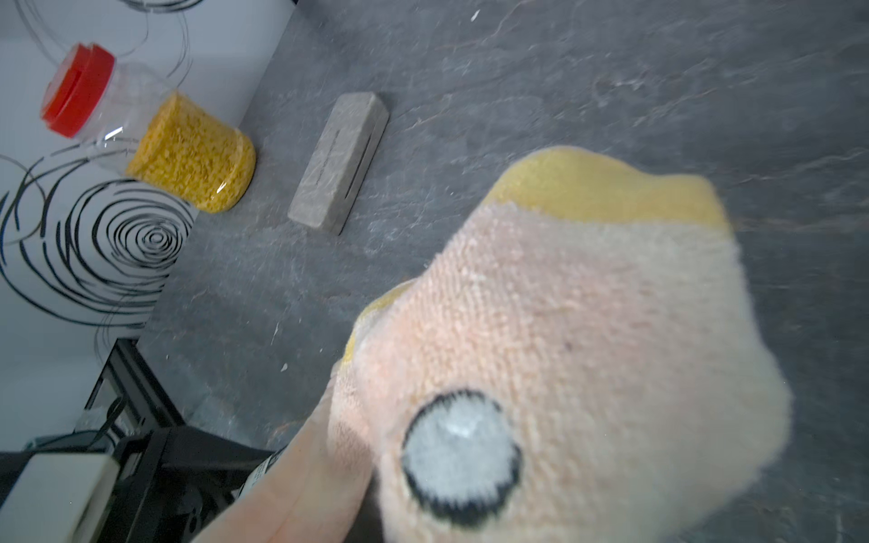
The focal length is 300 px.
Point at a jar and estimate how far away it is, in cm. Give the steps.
Position in the image: (140, 129)
Endpoints: (125, 176), (174, 88)
Size in the image = √((174 − 125)² + (176 − 88)²) = 101 px
Real size ≈ 12.8 cm
Depth = focal length × real size ÷ size in the image = 300 × 12.8 ÷ 101 = 38.0 cm
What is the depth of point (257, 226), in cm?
44.7
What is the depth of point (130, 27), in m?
0.47
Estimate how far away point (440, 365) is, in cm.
6.1
